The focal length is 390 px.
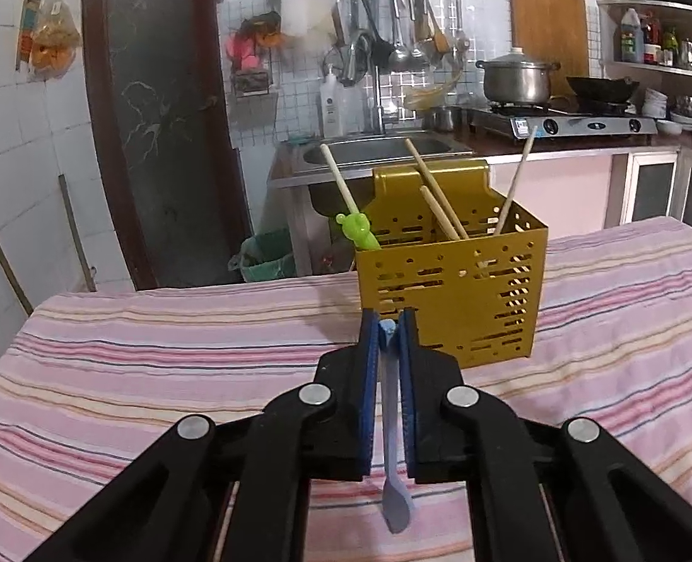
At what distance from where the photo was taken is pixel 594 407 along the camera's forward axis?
257 mm

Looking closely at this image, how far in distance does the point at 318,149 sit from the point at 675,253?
1.095 meters

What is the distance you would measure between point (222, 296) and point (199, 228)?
1.275 metres

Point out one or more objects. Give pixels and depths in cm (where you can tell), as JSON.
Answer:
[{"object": "yellow perforated holder", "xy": [451, 290], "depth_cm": 29.5}, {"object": "green utensil", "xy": [359, 230], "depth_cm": 26.4}, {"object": "striped tablecloth", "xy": [135, 372], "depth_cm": 35.6}, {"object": "blue plastic utensil", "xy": [392, 479]}]

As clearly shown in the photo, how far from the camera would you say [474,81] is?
1.386 m

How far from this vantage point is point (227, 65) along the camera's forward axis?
1291mm

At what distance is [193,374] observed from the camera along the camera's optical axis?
0.356 meters

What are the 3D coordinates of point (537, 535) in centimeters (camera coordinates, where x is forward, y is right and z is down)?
(4.3, 2.6, 3.8)

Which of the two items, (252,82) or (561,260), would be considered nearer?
(561,260)

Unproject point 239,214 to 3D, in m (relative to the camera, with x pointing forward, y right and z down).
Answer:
(1.600, -0.456, -0.271)

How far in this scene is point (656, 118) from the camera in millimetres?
1329

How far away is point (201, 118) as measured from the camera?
1397 millimetres

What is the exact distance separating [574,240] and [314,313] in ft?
1.221

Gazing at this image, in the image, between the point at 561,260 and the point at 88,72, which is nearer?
the point at 561,260

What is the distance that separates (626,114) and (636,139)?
115 millimetres

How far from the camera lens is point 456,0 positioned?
1214mm

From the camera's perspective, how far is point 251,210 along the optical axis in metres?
1.589

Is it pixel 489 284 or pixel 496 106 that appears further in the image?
pixel 496 106
